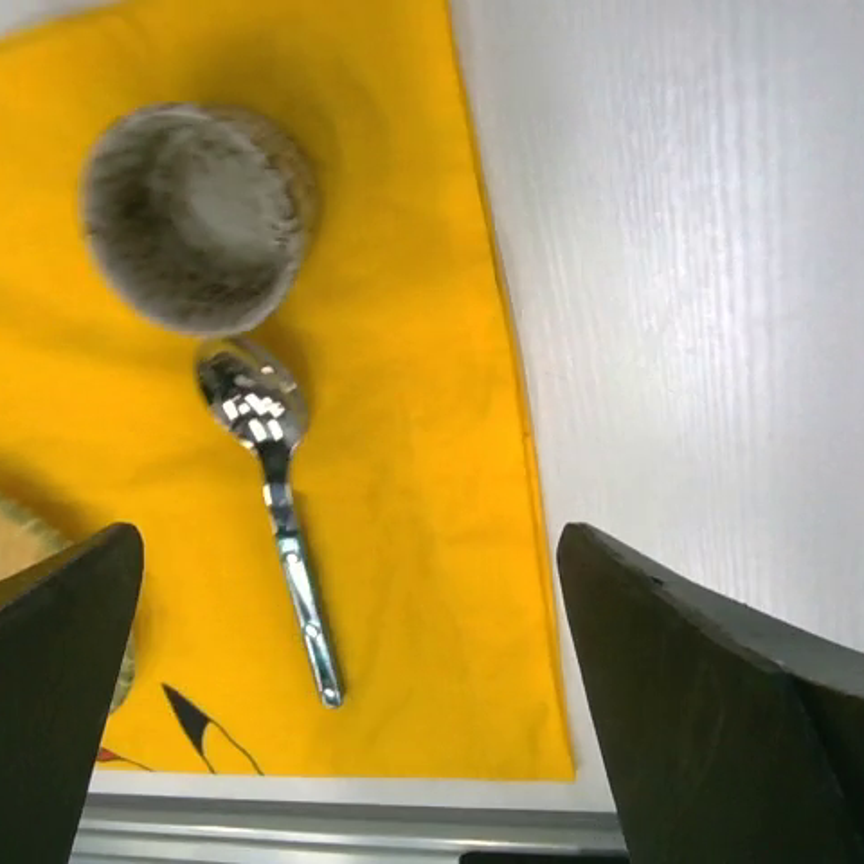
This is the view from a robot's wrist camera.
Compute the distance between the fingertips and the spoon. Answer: ~0.120 meters
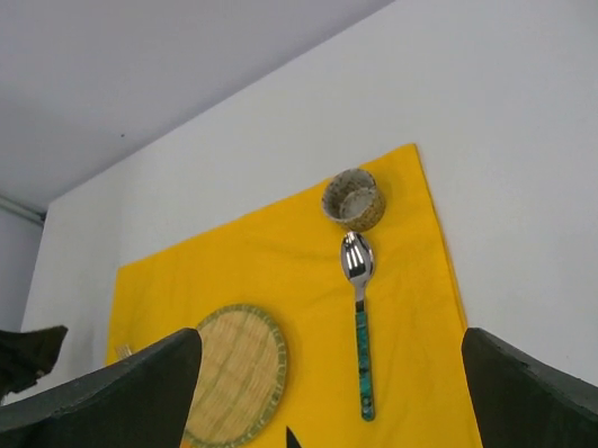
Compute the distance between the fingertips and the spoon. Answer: ~0.363 meters
